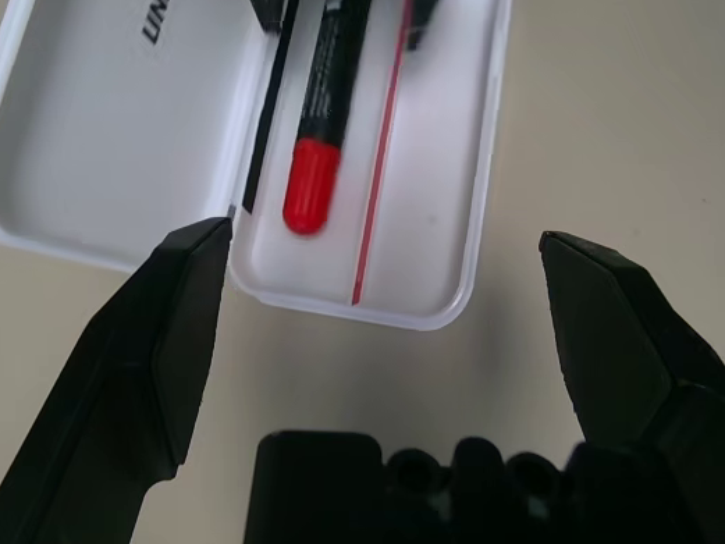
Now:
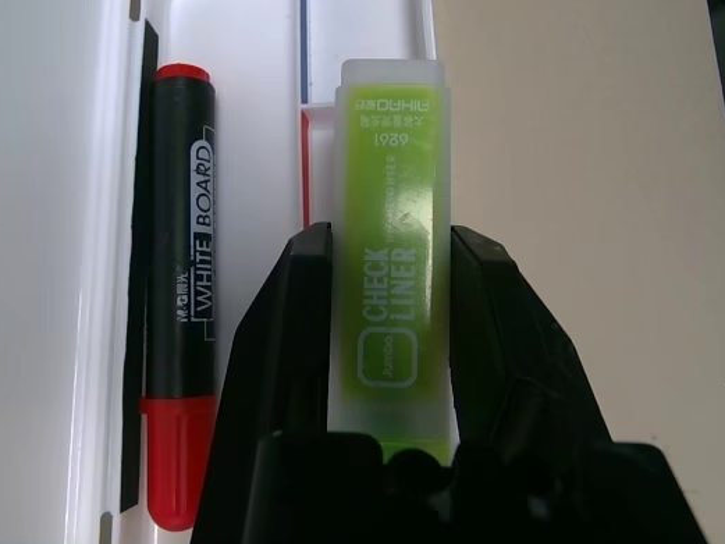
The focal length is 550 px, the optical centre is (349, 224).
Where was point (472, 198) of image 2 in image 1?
[526, 46]
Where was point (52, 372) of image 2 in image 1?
[217, 107]
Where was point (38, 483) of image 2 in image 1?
[198, 168]
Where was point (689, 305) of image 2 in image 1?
[682, 138]
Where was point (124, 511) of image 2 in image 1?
[244, 209]
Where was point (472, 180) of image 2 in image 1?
[529, 34]
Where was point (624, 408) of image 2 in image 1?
[612, 204]
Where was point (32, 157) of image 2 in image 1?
out of view
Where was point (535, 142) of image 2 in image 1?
[583, 11]
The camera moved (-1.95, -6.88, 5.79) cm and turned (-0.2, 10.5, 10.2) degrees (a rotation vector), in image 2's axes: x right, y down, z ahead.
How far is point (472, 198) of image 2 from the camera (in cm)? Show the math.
In image 1: (526, 46)
Lens distortion: small
With the camera's turn undone = (526, 46) rotated by (0.2, -10.5, -10.2) degrees = (388, 31)
Disparity in y = 31 - 198 = -167 px
Pixels from centre = 31 - 224 = -193 px
Depth = (focal length * move down - pixels from centre * move ahead) / disparity = (550 * (-6.88) - (-193) * 5.79) / (-167) = (-3784 - (-1117.47)) / (-167) = -2666.53 / (-167) = 16.0 cm
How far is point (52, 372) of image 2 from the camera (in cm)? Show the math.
In image 1: (217, 107)
Lens distortion: small
With the camera's turn undone = (217, 107) rotated by (0.2, -10.5, -10.2) degrees = (84, 133)
Disparity in y = 133 - 372 = -239 px
Pixels from centre = 133 - 224 = -91 px
Depth = (focal length * move down - pixels from centre * move ahead) / disparity = (550 * (-6.88) - (-91) * 5.79) / (-239) = (-3784 - (-526.89)) / (-239) = -3257.11 / (-239) = 13.6 cm
